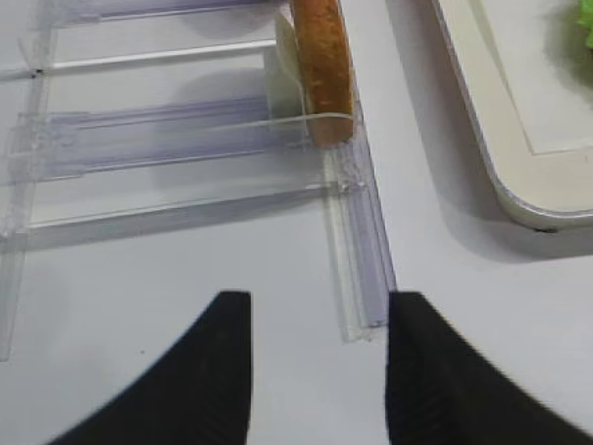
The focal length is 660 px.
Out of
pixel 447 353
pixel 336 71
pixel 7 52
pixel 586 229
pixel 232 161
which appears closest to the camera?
pixel 447 353

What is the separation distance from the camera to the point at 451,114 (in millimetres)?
353

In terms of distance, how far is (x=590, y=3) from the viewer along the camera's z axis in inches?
14.00

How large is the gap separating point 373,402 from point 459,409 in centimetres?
20.6

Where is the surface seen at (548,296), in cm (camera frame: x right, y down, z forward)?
(11.3, 3.3, 29.6)

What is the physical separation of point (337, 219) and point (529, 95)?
0.129 metres

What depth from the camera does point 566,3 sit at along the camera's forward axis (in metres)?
0.386

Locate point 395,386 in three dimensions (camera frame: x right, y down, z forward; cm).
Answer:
(1.7, 2.8, 11.3)

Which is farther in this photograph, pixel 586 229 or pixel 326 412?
pixel 586 229

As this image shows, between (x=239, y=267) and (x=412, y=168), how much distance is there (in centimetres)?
10.3

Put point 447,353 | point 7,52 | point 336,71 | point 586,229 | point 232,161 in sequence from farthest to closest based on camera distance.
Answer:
point 7,52 → point 232,161 → point 586,229 → point 336,71 → point 447,353

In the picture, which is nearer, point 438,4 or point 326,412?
point 326,412

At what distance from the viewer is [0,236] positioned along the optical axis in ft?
1.081

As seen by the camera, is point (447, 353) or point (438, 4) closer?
point (447, 353)

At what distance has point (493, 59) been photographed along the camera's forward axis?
368mm

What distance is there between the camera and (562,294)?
0.296m

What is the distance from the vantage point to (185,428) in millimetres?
75

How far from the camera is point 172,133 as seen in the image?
35.7 centimetres

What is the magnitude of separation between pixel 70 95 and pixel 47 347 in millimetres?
150

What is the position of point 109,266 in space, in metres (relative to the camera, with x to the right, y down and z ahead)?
(-0.089, 0.020, 0.317)

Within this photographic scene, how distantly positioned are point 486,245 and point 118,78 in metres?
0.225

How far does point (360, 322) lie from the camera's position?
0.968 ft

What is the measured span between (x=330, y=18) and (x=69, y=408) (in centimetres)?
19.5
